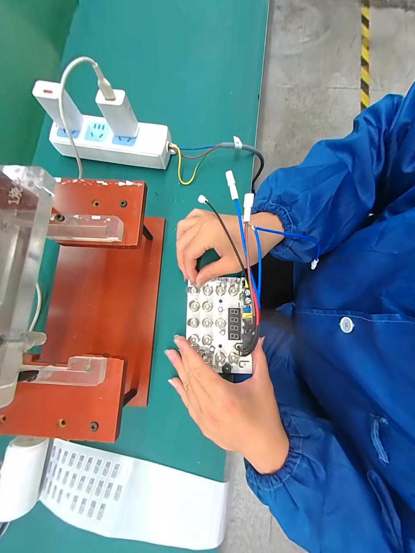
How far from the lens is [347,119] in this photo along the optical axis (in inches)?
44.88

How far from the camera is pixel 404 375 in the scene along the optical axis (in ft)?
0.627

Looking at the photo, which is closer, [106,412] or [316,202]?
[106,412]

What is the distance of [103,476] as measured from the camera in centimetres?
24.1

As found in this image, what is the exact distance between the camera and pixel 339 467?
0.216 meters

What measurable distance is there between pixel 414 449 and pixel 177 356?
250mm

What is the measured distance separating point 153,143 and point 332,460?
1.540 ft

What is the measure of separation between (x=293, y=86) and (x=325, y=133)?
34.0 centimetres

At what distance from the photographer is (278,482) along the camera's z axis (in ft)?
0.679

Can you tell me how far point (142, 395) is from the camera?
0.890 ft

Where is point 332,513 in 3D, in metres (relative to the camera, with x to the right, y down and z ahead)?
(0.128, 0.243, 0.207)

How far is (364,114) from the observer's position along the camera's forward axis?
304 mm

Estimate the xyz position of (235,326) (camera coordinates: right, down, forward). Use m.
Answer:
(0.035, 0.065, 0.268)

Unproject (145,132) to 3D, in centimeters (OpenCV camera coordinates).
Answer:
(-9.2, -21.3, 33.2)

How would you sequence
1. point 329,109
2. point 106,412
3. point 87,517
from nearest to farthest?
point 106,412 → point 87,517 → point 329,109

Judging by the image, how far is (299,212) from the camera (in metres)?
0.244

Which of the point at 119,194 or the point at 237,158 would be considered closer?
the point at 119,194

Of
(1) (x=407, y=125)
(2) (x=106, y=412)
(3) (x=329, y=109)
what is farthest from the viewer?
(3) (x=329, y=109)

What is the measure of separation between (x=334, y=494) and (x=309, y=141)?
1374mm

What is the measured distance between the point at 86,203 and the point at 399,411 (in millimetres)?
367

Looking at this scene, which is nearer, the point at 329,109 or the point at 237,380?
the point at 237,380

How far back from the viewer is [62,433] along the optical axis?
18.4cm
